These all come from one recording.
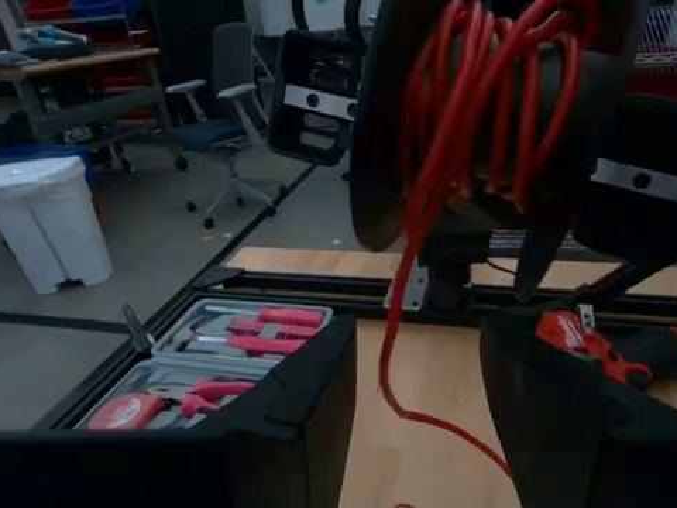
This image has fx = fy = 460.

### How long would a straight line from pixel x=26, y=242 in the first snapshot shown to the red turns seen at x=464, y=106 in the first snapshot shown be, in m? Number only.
2.71

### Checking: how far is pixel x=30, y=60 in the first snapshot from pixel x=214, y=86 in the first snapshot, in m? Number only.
1.19

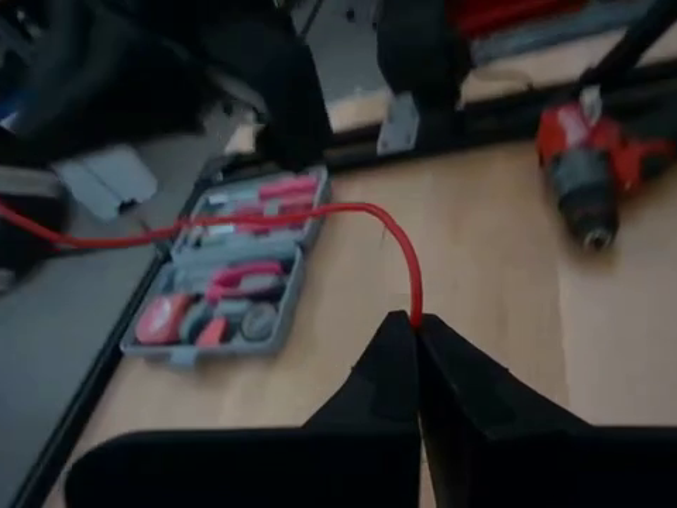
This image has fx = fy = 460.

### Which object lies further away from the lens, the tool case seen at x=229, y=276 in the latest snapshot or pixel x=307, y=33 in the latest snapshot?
pixel x=307, y=33 in the latest snapshot

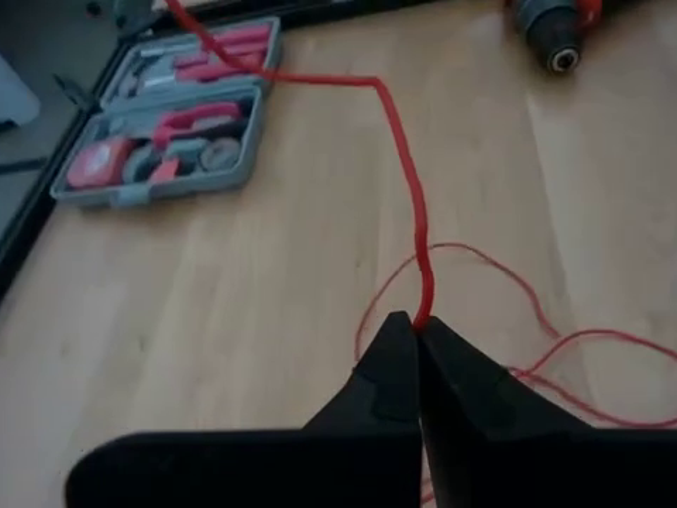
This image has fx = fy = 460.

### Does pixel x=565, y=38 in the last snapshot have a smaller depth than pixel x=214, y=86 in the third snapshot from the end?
Yes

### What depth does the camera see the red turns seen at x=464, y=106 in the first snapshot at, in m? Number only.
0.08

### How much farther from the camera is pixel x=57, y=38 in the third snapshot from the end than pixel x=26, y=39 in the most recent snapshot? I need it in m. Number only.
0.84

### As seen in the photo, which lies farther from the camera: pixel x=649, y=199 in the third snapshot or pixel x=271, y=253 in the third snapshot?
pixel x=271, y=253 in the third snapshot

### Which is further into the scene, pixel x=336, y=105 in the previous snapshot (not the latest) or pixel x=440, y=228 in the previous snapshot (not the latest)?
pixel x=336, y=105 in the previous snapshot (not the latest)

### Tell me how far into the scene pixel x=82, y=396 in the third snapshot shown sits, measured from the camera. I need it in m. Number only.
0.35

